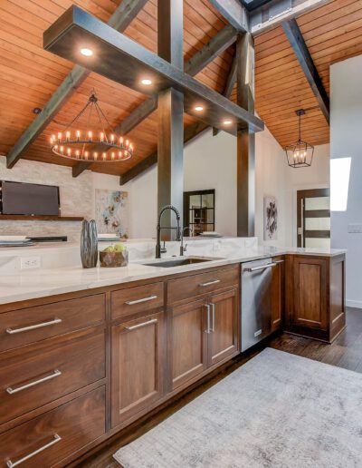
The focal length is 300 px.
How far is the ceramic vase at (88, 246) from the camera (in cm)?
204.5
